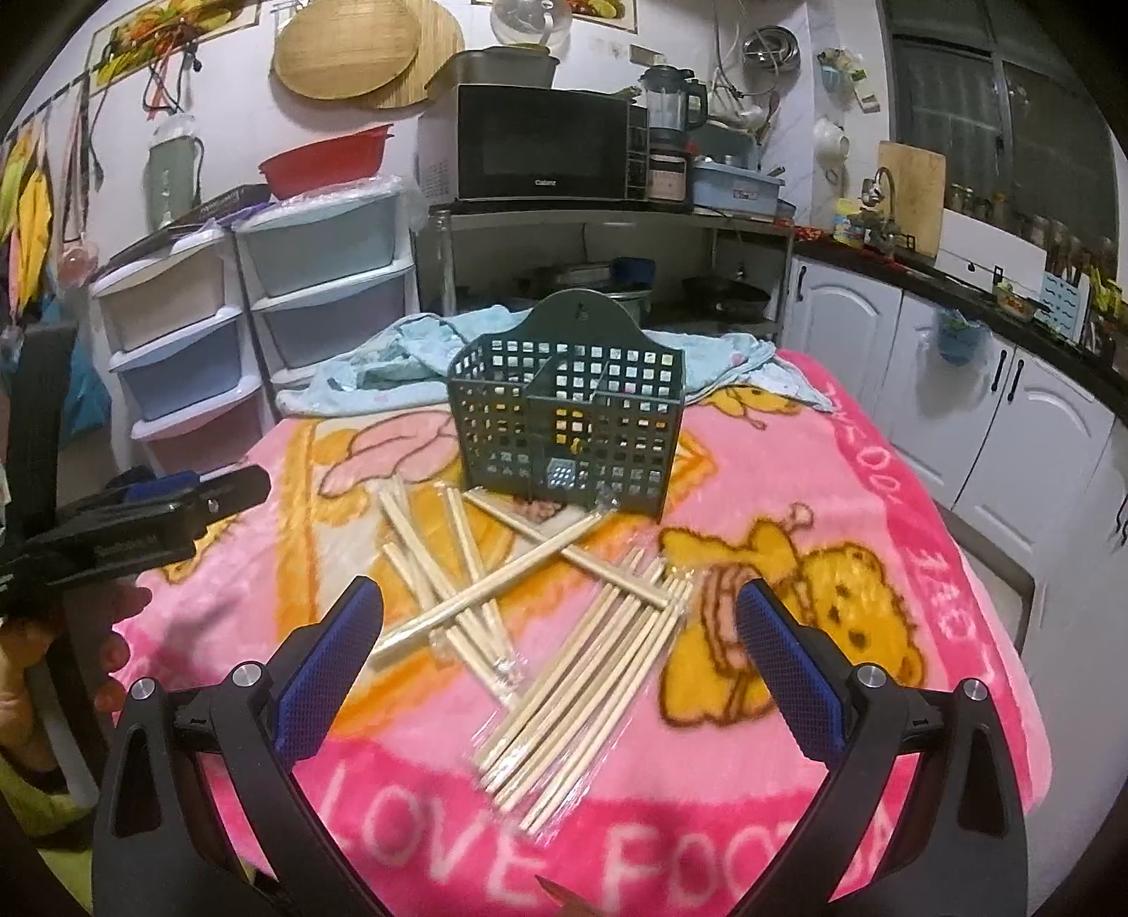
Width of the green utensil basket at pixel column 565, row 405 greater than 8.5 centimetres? Yes
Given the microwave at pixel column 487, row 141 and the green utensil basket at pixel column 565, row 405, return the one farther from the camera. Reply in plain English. The microwave is deeper.
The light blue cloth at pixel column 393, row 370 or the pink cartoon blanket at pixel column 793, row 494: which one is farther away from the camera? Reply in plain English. The light blue cloth, it's more distant.
